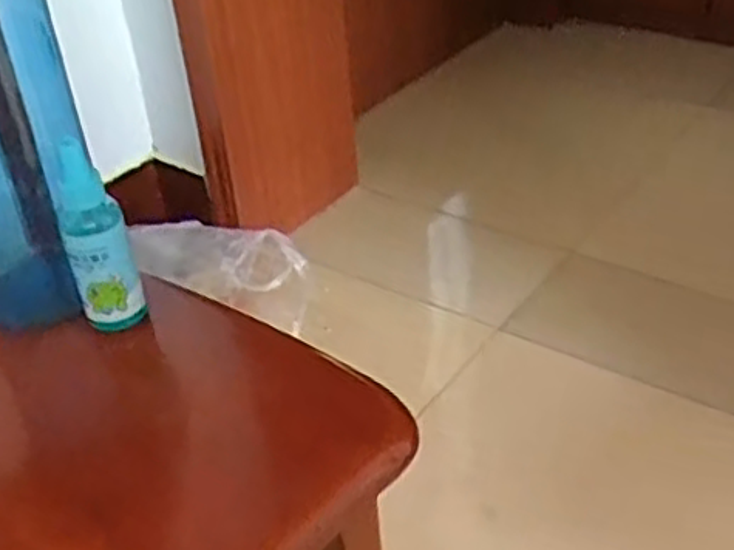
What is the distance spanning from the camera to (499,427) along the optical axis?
112.1 cm

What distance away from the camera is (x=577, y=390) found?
44.86 inches

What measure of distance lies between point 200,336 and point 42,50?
0.215 metres

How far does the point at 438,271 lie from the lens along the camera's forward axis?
5.554 ft

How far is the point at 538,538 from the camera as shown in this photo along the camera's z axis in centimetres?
100.8

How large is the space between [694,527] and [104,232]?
73.0 cm

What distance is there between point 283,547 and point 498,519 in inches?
23.06

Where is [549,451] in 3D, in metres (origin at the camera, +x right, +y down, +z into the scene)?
(0.219, 0.213, 1.095)

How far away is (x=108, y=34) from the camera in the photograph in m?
1.306

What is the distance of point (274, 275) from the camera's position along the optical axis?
1231 millimetres

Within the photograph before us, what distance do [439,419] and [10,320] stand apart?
0.587 m

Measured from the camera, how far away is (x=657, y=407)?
1100 mm

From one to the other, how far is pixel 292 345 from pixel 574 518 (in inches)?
21.54

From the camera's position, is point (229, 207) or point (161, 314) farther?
point (229, 207)

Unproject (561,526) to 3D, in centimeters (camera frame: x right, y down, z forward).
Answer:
(21.9, 28.2, 102.4)

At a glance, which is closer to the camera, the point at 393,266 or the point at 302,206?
the point at 302,206

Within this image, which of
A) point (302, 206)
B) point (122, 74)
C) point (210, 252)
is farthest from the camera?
point (302, 206)

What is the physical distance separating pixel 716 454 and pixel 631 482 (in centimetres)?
10.1

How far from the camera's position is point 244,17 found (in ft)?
4.064

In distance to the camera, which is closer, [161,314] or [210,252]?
[161,314]

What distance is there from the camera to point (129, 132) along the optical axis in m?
1.391

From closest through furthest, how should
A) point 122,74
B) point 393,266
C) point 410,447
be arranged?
1. point 410,447
2. point 122,74
3. point 393,266

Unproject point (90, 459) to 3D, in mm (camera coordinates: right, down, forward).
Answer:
(-160, 107, 532)
